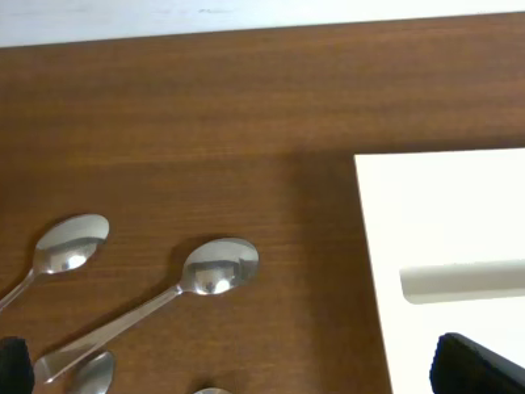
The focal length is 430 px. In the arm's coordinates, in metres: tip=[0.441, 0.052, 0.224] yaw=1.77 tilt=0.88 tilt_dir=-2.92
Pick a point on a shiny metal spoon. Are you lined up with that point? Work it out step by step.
Shiny metal spoon: pixel (66, 247)
Going straight down, the gripper lands at: (240, 385)
Gap right in the image ≈ -0.139 m
Gap up in the image ≈ 0.100 m
Image right, in the arm's axes = (cos(yaw), sin(yaw)) = (cos(1.77), sin(1.77)) = (-0.198, 0.980)
Image up, in the arm's axes = (-sin(yaw), cos(yaw)) = (-0.980, -0.198)
Move = gap right × image right + gap up × image up = -0.139 × (-0.198, 0.980) + 0.100 × (-0.980, -0.198) = (-0.070, -0.156) m
New position = tip + move = (0.441, 0.052) + (-0.070, -0.156) = (0.371, -0.104) m
Length of the move = √((-0.070)² + (-0.156)²) = 0.171 m
Lined up (within 0.02 m)? 0.171 ≥ 0.02, so no
